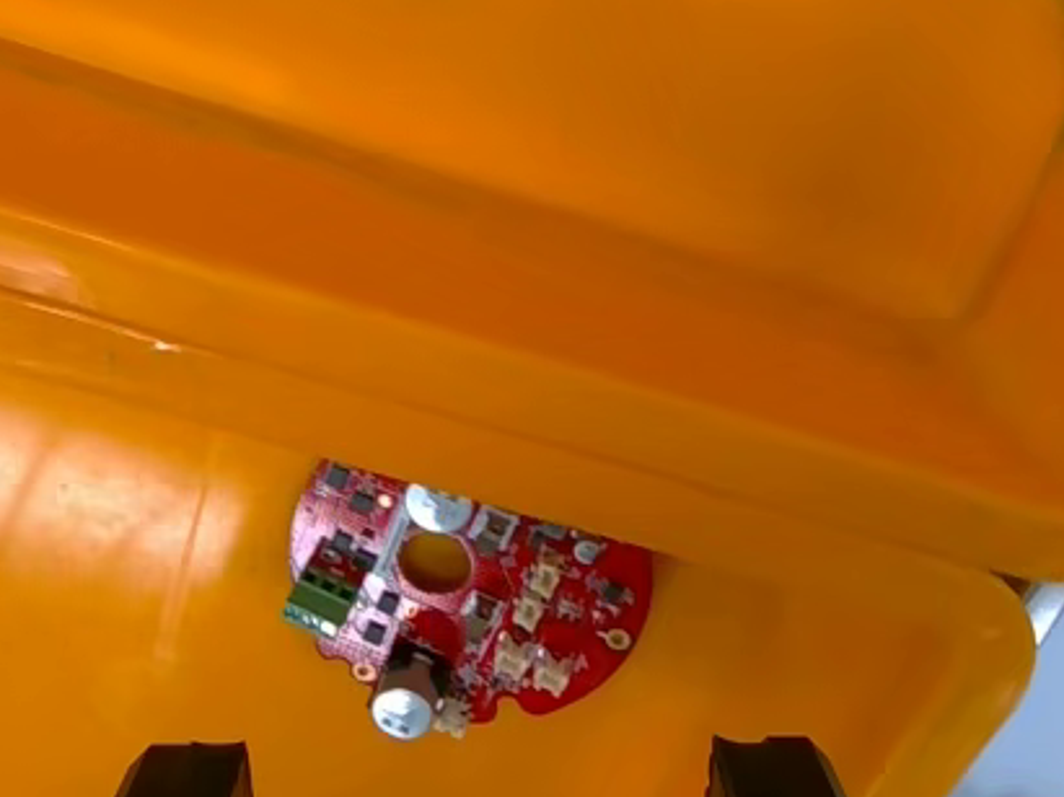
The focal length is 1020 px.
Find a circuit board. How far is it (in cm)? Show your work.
Pixel: (532, 614)
Edges: (291, 568), (622, 661)
Span in the image = √((622 - 291)² + (661 - 568)²) = 344 px
Physical span ≈ 8.8 cm
Depth = focal length · physical span / span in the image = 1020 · 8.8 / 344 = 26.1 cm
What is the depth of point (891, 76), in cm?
21.4
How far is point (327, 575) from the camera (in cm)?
26.0
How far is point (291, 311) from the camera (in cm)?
16.8
